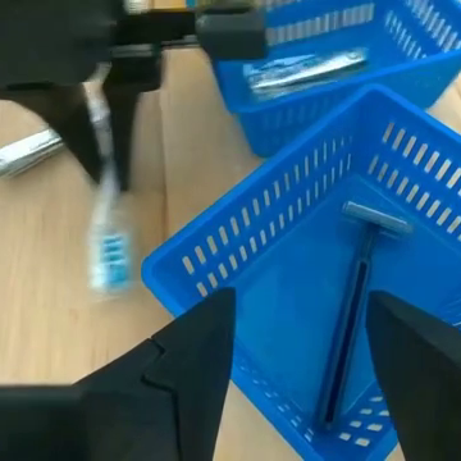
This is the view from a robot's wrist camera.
[request] Which way must you shift to be aligned with the blue basket at column 269, row 245: left or right?
[reply] left
[request] In the approach direction, what's the distance between the fingertips and the blue basket at column 269, row 245, in cm? Digits only.
[reply] 11.4
